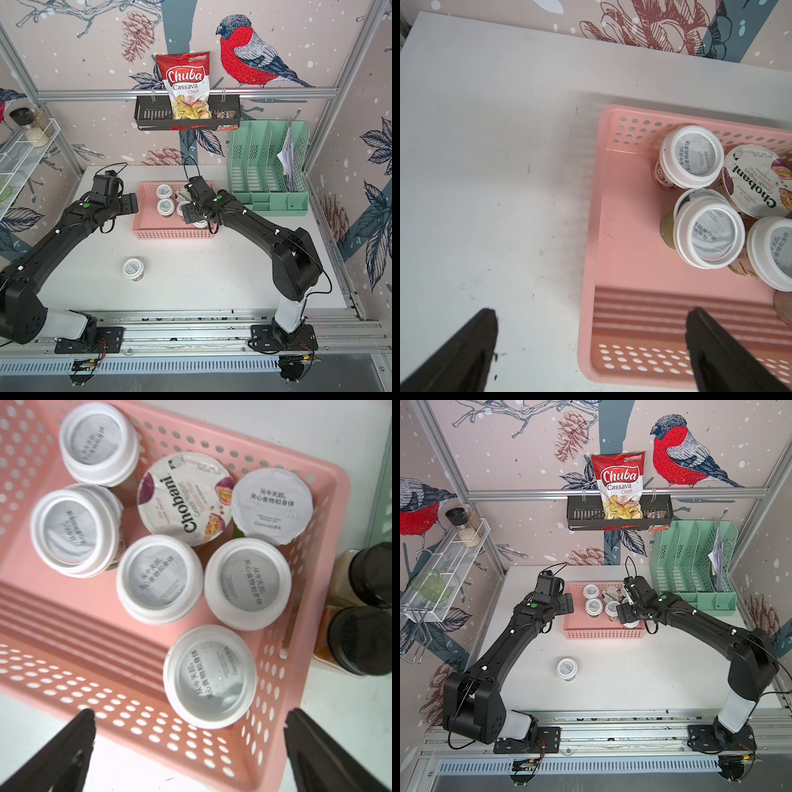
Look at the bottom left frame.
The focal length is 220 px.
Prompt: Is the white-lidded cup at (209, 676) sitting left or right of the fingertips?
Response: Right

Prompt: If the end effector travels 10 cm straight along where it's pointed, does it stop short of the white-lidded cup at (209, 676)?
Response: No

